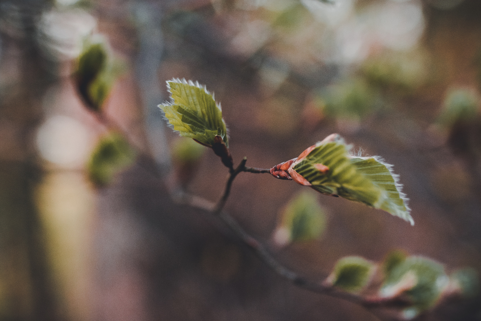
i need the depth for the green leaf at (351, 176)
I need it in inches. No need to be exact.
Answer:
About 3 inches.
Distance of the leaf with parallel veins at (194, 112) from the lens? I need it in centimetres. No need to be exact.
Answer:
The depth is 9 centimetres.
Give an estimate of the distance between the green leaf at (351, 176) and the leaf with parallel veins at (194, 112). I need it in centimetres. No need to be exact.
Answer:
About 5 centimetres, straight-line.
